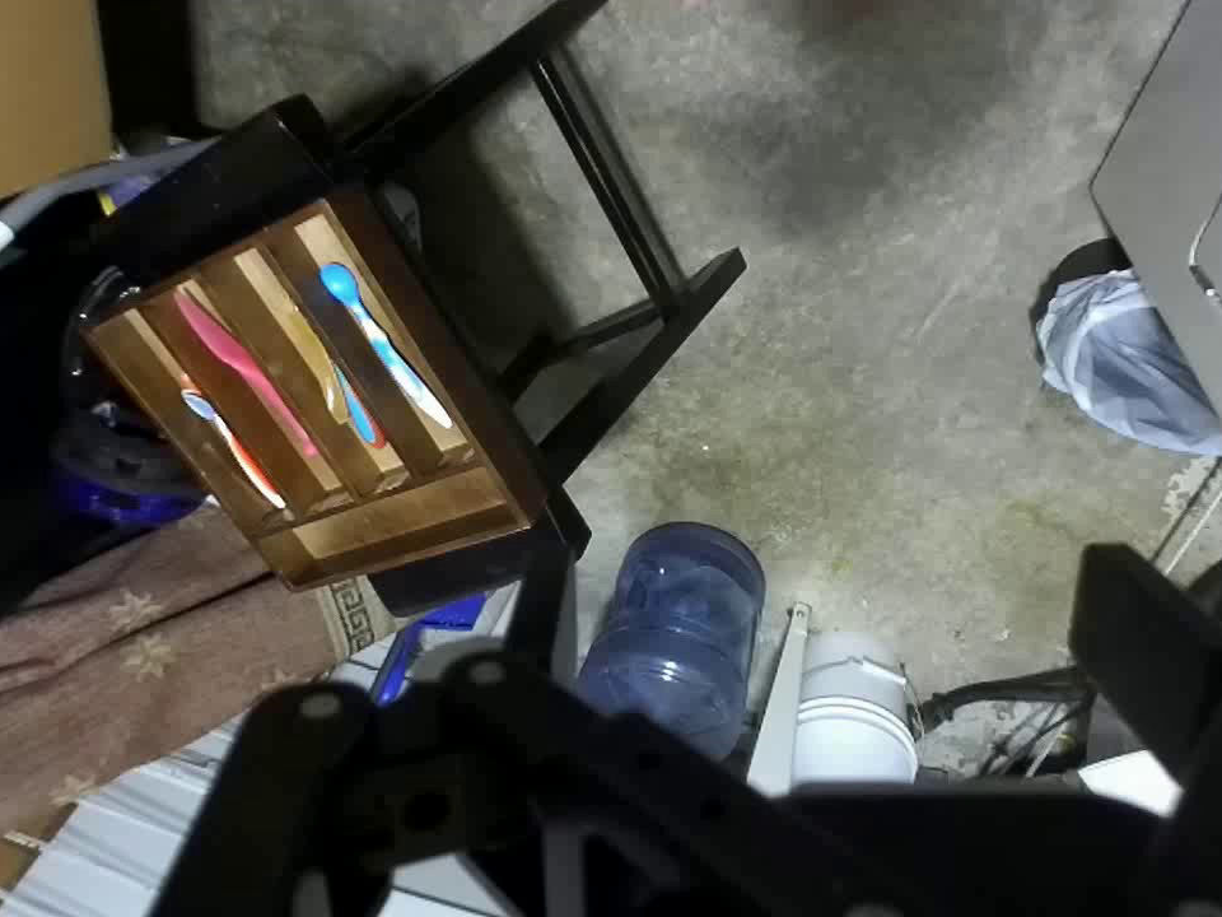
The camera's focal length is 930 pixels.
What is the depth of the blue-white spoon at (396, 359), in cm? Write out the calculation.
Actual size ≈ 16.2 cm
Edges: (327, 265), (447, 427)
Size in pixels = √((447 − 327)² + (427 − 265)²) = 202 px
Depth = focal length × actual size / size in pixels = 930 × 16.2 / 202 = 74.6 cm
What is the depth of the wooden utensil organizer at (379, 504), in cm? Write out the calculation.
Actual size ≈ 31.4 cm
Edges: (219, 254), (419, 558)
Size in pixels = √((419 − 219)² + (558 − 254)²) = 364 px
Depth = focal length × actual size / size in pixels = 930 × 31.4 / 364 = 80.2 cm
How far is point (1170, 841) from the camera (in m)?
0.078
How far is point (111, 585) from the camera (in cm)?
145.3
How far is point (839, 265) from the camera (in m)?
1.382
